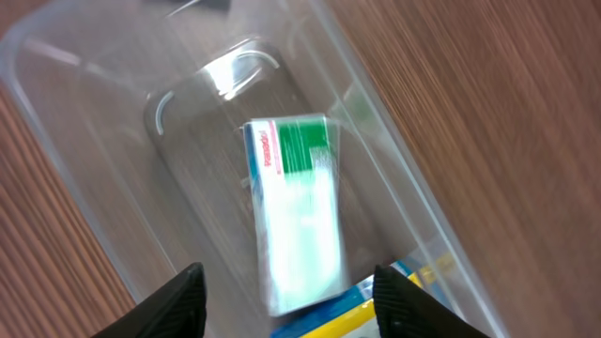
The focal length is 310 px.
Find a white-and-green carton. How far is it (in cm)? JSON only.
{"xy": [291, 142], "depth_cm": 20.2}
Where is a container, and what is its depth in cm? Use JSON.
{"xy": [99, 55], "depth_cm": 22.2}
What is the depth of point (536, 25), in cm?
23.9
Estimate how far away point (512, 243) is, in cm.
24.1
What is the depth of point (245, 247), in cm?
23.0
